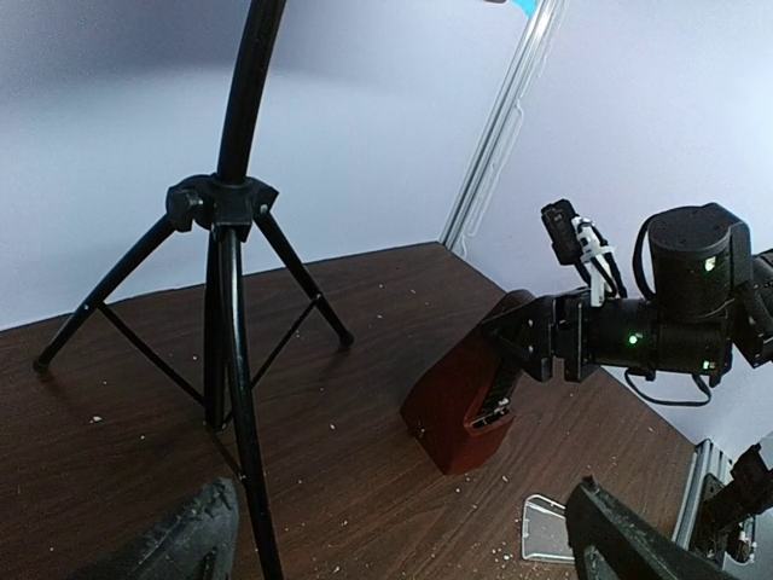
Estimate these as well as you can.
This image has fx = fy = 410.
Compared with the jaws, is the tripod leg @ <79, 317> on the left or the right?
[a] left
[b] right
[a] left
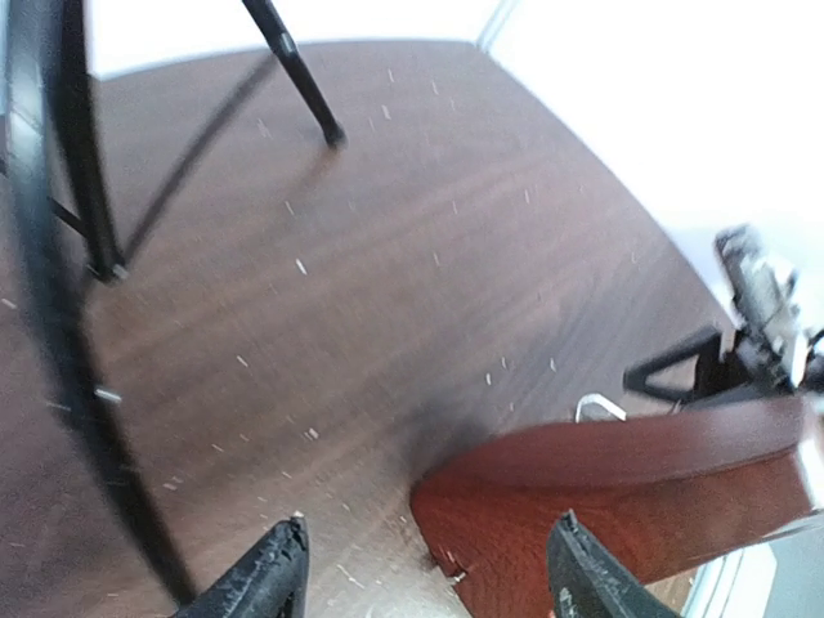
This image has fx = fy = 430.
Compared with the jaws, is the tripod leg @ <304, 84> on the left or the right?
[a] left
[b] right
[a] left
